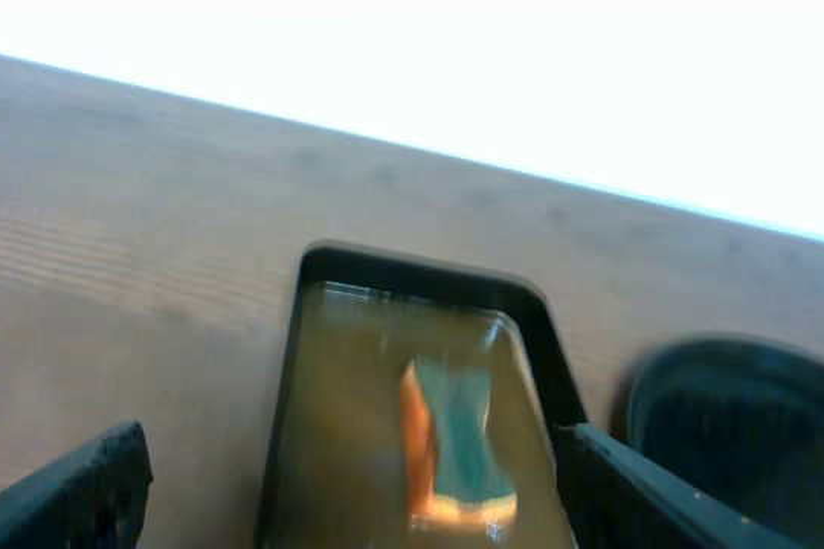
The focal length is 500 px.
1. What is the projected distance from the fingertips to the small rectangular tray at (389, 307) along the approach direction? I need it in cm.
About 26.2 centimeters.
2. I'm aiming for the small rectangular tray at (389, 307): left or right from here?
From what I can see, right.
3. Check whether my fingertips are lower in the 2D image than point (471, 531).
No.
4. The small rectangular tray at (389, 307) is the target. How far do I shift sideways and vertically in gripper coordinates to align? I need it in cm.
Shift 2.7 centimeters right and 11.8 centimeters down.
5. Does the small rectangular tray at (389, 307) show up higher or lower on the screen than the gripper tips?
In the image, the small rectangular tray at (389, 307) appears higher than the gripper tips.
